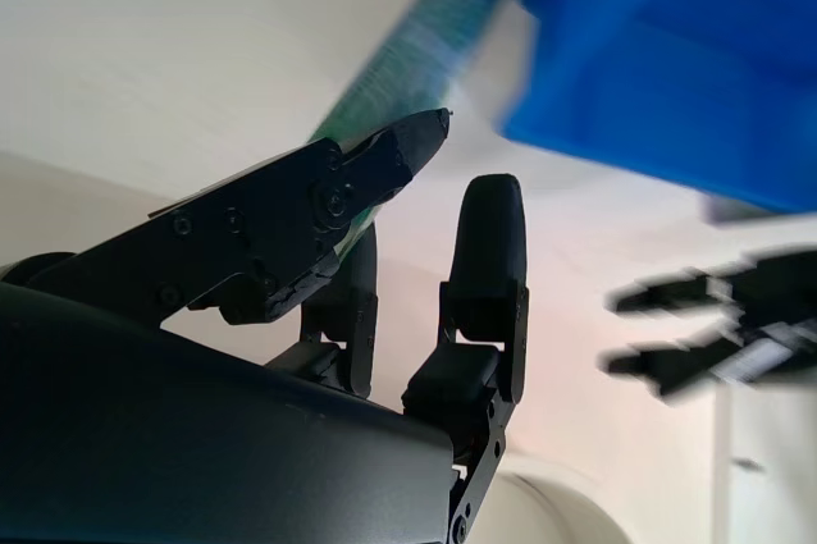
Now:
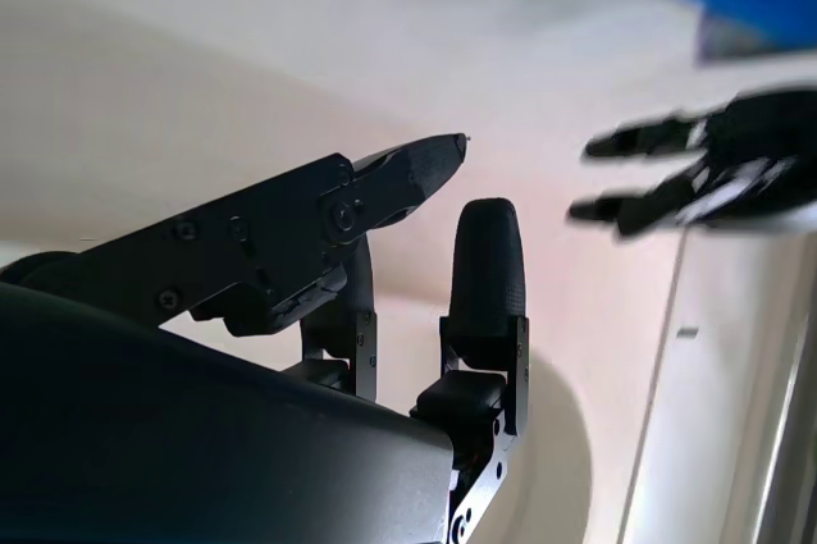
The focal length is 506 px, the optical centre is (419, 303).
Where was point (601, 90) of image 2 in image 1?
[621, 247]
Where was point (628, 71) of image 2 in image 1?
[644, 231]
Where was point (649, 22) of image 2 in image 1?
[658, 194]
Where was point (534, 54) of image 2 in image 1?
[556, 222]
